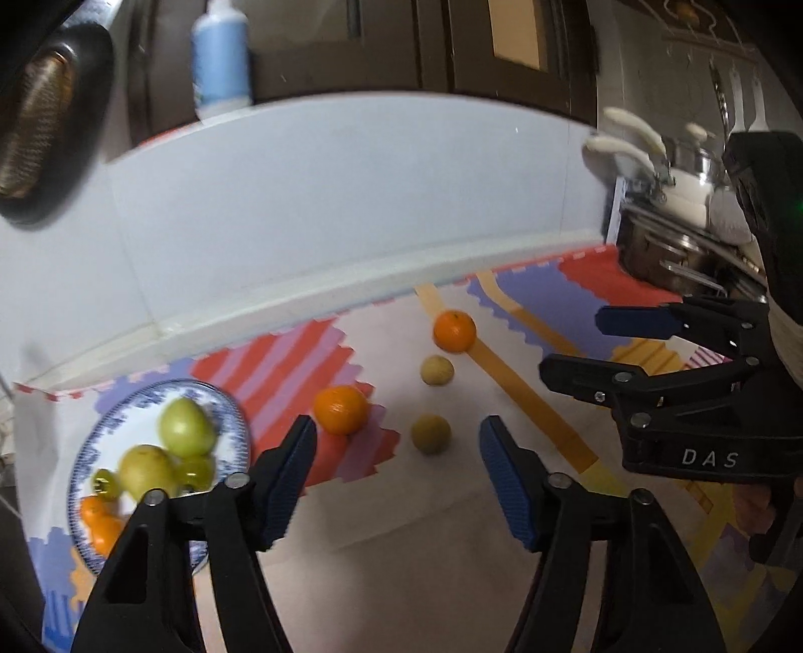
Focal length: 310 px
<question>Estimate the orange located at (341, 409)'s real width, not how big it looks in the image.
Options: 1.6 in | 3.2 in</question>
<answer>1.6 in</answer>
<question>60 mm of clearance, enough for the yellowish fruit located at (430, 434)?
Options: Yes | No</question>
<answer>Yes</answer>
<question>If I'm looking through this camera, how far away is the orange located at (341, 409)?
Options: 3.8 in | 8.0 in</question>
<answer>8.0 in</answer>
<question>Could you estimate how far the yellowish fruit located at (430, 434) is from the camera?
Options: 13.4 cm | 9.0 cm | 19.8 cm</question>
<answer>19.8 cm</answer>
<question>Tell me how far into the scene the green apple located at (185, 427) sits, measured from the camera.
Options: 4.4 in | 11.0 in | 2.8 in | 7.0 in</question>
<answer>7.0 in</answer>
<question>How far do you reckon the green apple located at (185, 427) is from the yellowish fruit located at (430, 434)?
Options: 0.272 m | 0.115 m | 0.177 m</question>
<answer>0.177 m</answer>
